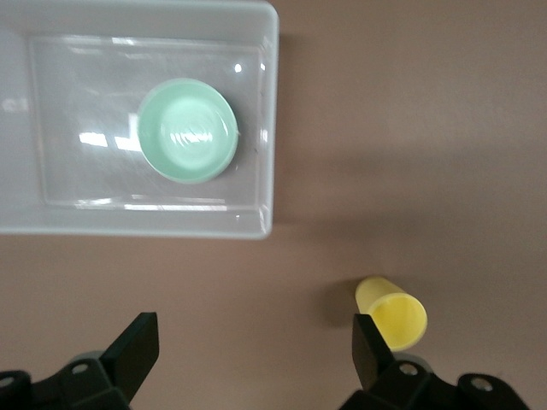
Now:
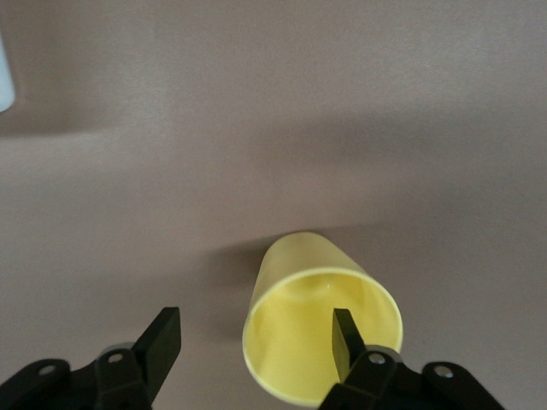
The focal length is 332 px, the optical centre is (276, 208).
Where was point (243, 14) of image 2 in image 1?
[362, 183]
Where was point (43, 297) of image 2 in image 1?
[247, 299]
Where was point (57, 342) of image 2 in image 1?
[248, 322]
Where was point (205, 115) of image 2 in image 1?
[339, 223]
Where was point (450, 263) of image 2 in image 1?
[444, 299]
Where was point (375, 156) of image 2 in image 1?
[412, 246]
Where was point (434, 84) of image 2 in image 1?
[441, 217]
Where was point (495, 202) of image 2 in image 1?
[466, 270]
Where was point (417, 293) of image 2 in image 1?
[427, 312]
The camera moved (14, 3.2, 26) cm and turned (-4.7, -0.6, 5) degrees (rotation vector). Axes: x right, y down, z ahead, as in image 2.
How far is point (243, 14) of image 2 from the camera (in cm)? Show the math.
In image 1: (362, 183)
Lens distortion: small
Corrected for the turn = (362, 183) rotated by (4.7, 0.6, -5) degrees = (363, 148)
Shift in y = 148 - 14 = 134 px
Pixels from centre = 148 - 208 = -60 px
Depth = (focal length × move down - pixels from centre × move ahead) / shift = (332 × 3.2 - (-60) × 26) / 134 = (1062.4 - (-1560)) / 134 = 2622.4 / 134 = 19.6 cm
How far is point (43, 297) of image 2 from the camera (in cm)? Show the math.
In image 1: (247, 299)
Lens distortion: small
Corrected for the turn = (247, 299) rotated by (4.7, 0.6, -5) degrees = (258, 272)
Shift in x = 258 - 43 = 215 px
Pixels from centre = 258 - 276 = -18 px
Depth = (focal length × move right - pixels from centre × move ahead) / shift = (332 × 14 - (-18) × 26) / 215 = (4648 - (-468)) / 215 = 5116 / 215 = 23.8 cm
